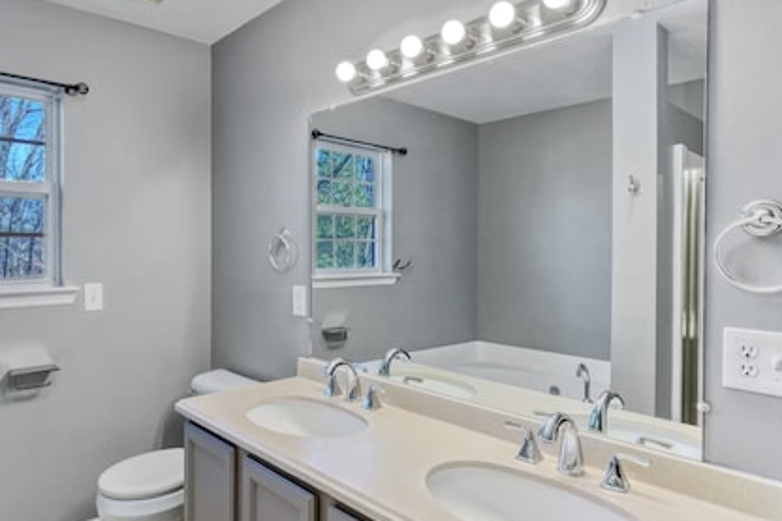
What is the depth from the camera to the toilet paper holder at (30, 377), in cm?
237.1
